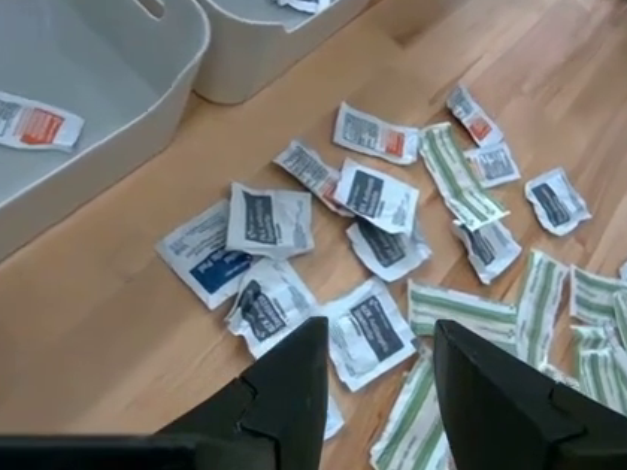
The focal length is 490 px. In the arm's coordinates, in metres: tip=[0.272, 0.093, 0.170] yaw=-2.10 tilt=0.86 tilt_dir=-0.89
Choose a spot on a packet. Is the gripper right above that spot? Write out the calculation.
Packet: pixel (15, 121)
Where the gripper would land: (241, 430)
Gap right in the image: about -0.136 m
Gap up in the image: about 0.149 m
Image right, in the arm's axes = (cos(yaw), sin(yaw)) = (cos(-2.10), sin(-2.10)) = (-0.505, -0.863)
Image up, in the arm's axes = (-sin(yaw), cos(yaw)) = (0.863, -0.505)
Move = gap right * image right + gap up * image up = -0.136 * (-0.505, -0.863) + 0.149 * (0.863, -0.505) = (0.197, 0.042) m
New position = tip + move = (0.272, 0.093) + (0.197, 0.042) = (0.469, 0.135) m
Length of the move = sqrt(0.197^2 + 0.042^2) = 0.201 m
Lined up (within 0.02 m)? 0.201 >= 0.02, so no
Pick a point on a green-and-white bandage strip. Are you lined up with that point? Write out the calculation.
Green-and-white bandage strip: pixel (476, 209)
Where the gripper would land: (241, 430)
Gap right in the image: about 0.152 m
Gap up in the image: about 0.155 m
Image right, in the arm's axes = (cos(yaw), sin(yaw)) = (cos(-2.10), sin(-2.10)) = (-0.505, -0.863)
Image up, in the arm's axes = (-sin(yaw), cos(yaw)) = (0.863, -0.505)
Move = gap right * image right + gap up * image up = 0.152 * (-0.505, -0.863) + 0.155 * (0.863, -0.505) = (0.057, -0.209) m
New position = tip + move = (0.272, 0.093) + (0.057, -0.209) = (0.329, -0.116) m
Length of the move = sqrt(0.057^2 + (-0.209)^2) = 0.217 m
Lined up (within 0.02 m)? 0.217 >= 0.02, so no
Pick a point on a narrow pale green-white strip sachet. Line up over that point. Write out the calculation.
Narrow pale green-white strip sachet: pixel (545, 273)
Where the gripper would land: (241, 430)
Gap right in the image: about 0.215 m
Gap up in the image: about 0.119 m
Image right, in the arm's axes = (cos(yaw), sin(yaw)) = (cos(-2.10), sin(-2.10)) = (-0.505, -0.863)
Image up, in the arm's axes = (-sin(yaw), cos(yaw)) = (0.863, -0.505)
Move = gap right * image right + gap up * image up = 0.215 * (-0.505, -0.863) + 0.119 * (0.863, -0.505) = (-0.006, -0.246) m
New position = tip + move = (0.272, 0.093) + (-0.006, -0.246) = (0.266, -0.153) m
Length of the move = sqrt((-0.006)^2 + (-0.246)^2) = 0.246 m
Lined up to begin with (within 0.02 m)? 0.246 >= 0.02, so no
